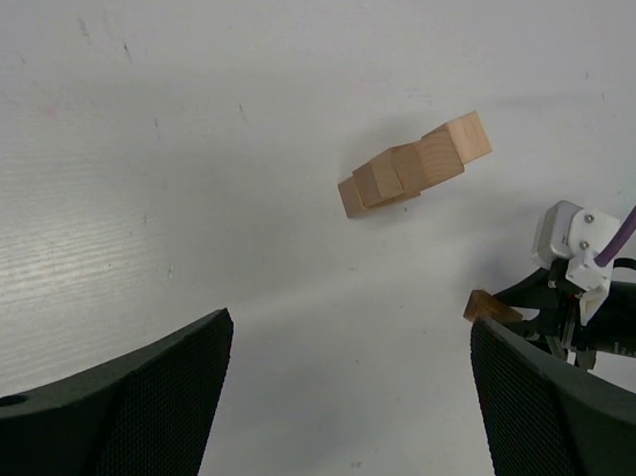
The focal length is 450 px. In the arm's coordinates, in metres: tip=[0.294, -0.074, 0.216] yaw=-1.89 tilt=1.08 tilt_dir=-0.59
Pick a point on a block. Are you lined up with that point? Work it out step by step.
Block: pixel (376, 178)
Going straight down, the gripper lands at: (233, 322)
Gap right in the image: about 0.086 m
Gap up in the image: about 0.106 m
Image right, in the arm's axes = (cos(yaw), sin(yaw)) = (cos(-1.89), sin(-1.89)) = (-0.314, -0.949)
Image up, in the arm's axes = (-sin(yaw), cos(yaw)) = (0.949, -0.314)
Move = gap right * image right + gap up * image up = 0.086 * (-0.314, -0.949) + 0.106 * (0.949, -0.314) = (0.074, -0.115) m
Goal = tip + move = (0.294, -0.074) + (0.074, -0.115) = (0.368, -0.189) m
Distance to move = sqrt(0.074^2 + (-0.115)^2) = 0.137 m
Lined up (within 0.02 m)? 0.137 >= 0.02, so no
